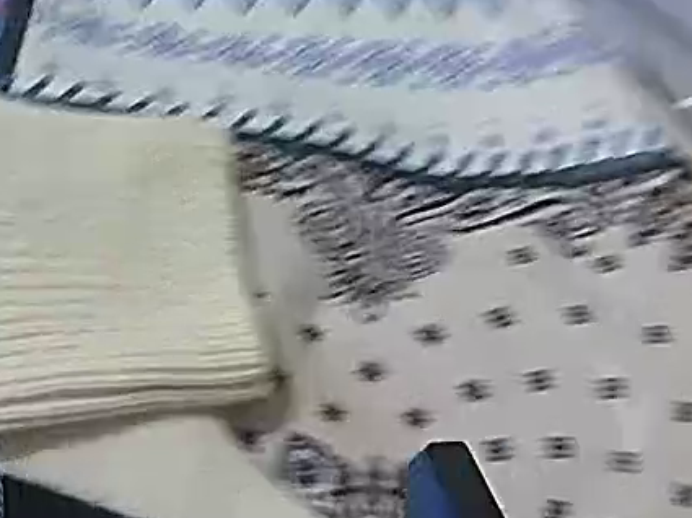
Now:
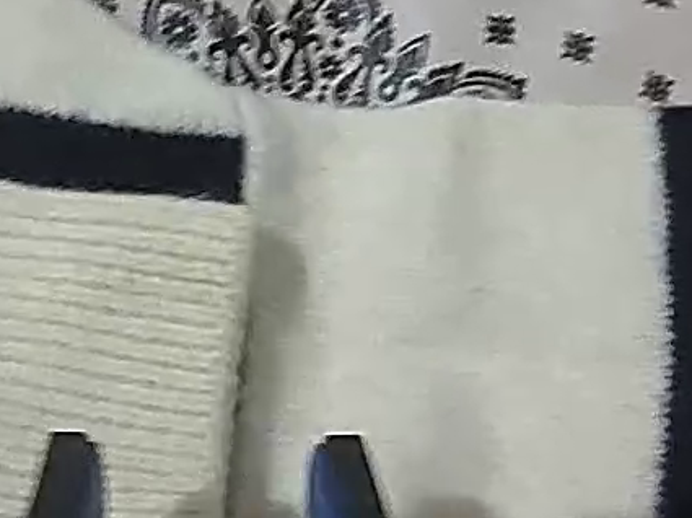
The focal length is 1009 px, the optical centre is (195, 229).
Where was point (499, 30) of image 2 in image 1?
[556, 511]
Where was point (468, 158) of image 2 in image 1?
out of view
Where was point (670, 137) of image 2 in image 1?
out of view
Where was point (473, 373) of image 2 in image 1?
out of view
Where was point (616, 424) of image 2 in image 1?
out of view
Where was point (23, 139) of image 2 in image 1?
out of view
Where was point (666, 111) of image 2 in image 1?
out of view
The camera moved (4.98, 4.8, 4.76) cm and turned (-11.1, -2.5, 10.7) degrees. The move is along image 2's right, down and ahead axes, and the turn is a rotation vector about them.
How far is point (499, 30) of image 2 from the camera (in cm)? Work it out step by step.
In image 1: (556, 511)
Lens distortion: too large to triangulate
Depth ≈ 20.2 cm
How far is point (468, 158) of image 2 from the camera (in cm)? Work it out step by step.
In image 1: out of view, so can't triangulate
Depth ≈ 19.2 cm
